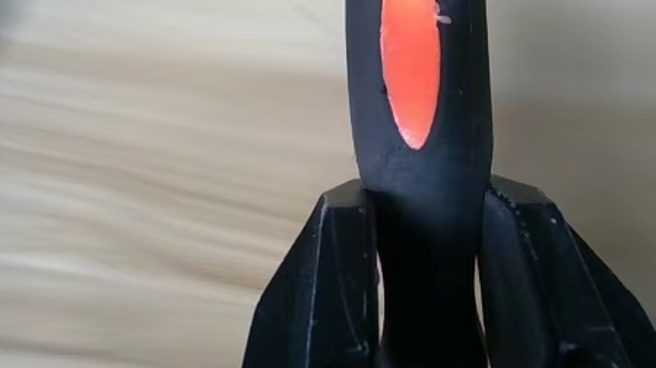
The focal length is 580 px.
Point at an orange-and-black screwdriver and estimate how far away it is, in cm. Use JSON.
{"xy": [417, 130], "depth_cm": 9.0}
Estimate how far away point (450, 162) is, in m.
0.090
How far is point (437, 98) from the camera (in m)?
0.089
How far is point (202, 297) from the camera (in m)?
0.174
